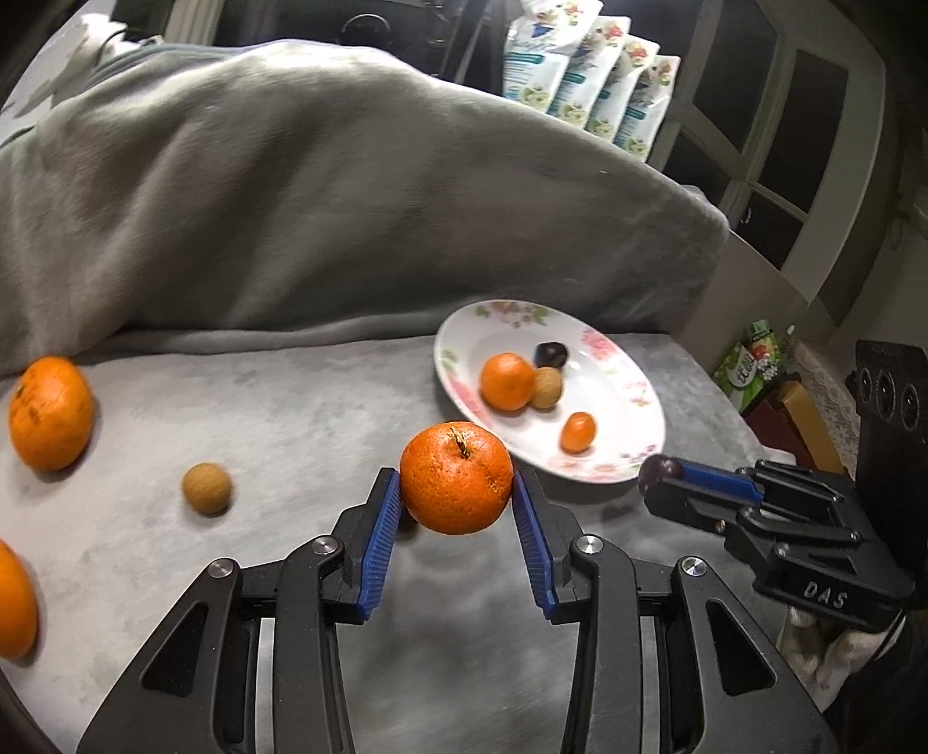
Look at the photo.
Input: To bring the longan into the middle of the view after focusing on the mandarin at <457, 476>, should I tell the operator to pan left or right?
1: right
2: left
Output: 2
Input: If the mandarin at <457, 476> is pushed straight away from the plum, which way does the mandarin at <457, 476> slide in the image, left or right?
1: left
2: right
Output: 1
Input: Would shoving the plum leftward bring it closer to the middle of the picture?
1: no
2: yes
Output: 2
Input: Tapping the longan on its left edge sends it which way, toward the centre or away from the centre of the image?
1: away from the centre
2: toward the centre
Output: 2
